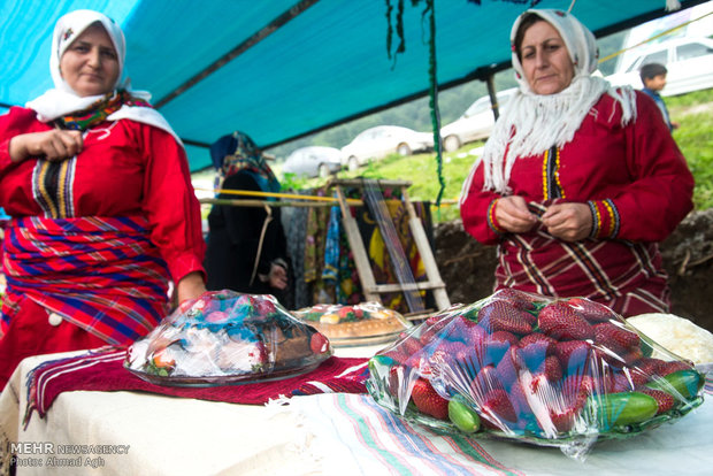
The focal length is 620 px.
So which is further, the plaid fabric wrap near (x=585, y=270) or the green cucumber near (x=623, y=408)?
the plaid fabric wrap
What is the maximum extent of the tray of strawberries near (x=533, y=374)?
14.3 inches
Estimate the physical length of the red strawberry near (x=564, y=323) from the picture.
2.6 inches
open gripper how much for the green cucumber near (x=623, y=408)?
1.3 inches
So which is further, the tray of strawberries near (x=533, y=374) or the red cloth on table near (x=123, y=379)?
the red cloth on table
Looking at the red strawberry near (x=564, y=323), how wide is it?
1.5 inches
